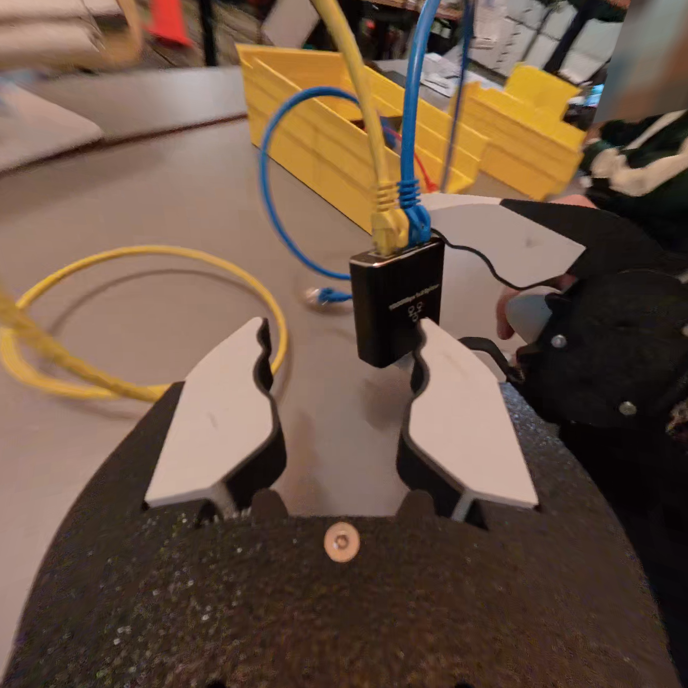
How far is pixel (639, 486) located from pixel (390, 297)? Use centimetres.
About 15.4 centimetres apart.

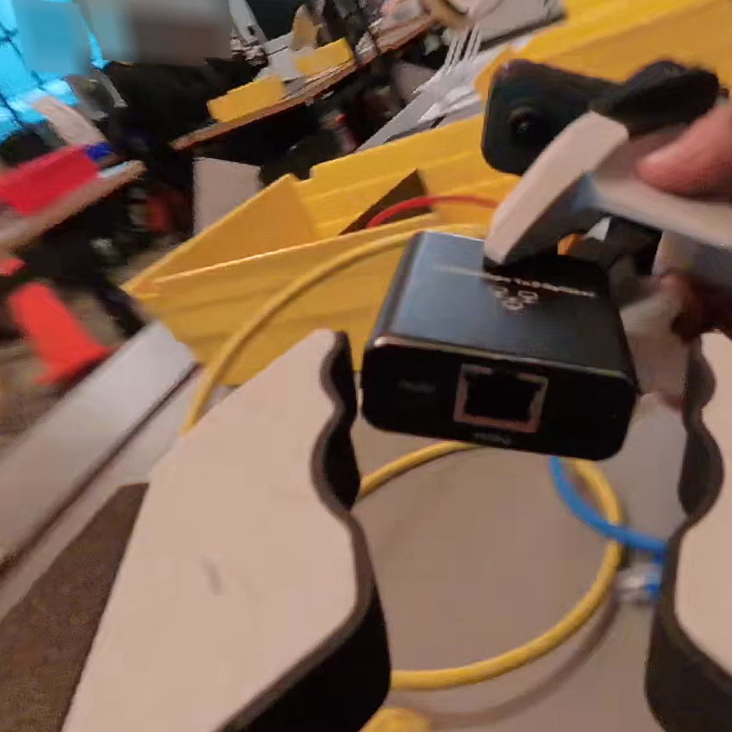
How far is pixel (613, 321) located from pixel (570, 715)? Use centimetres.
About 14.5 centimetres apart.

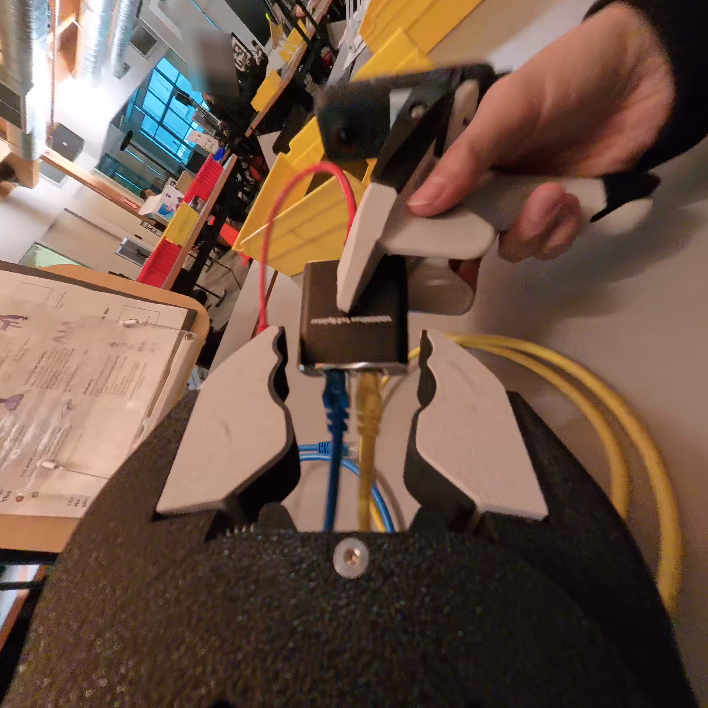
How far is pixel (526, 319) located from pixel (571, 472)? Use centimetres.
About 16.3 centimetres apart.

